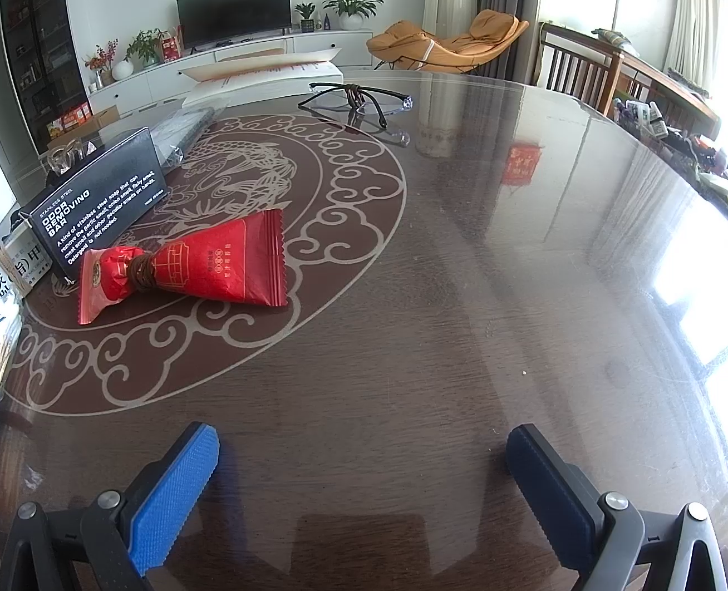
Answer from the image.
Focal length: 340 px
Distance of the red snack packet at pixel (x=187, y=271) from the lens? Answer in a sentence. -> In this image, the depth of the red snack packet at pixel (x=187, y=271) is roughly 0.138 meters.
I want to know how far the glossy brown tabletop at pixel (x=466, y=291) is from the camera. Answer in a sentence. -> The camera is separated from the glossy brown tabletop at pixel (x=466, y=291) by 0.158 meters.
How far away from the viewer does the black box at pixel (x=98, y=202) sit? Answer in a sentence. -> The z-distance from the camera to the black box at pixel (x=98, y=202) is 0.164 meters.
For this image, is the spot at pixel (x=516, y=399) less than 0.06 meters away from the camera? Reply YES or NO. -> NO
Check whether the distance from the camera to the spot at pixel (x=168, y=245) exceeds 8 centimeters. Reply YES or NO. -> YES
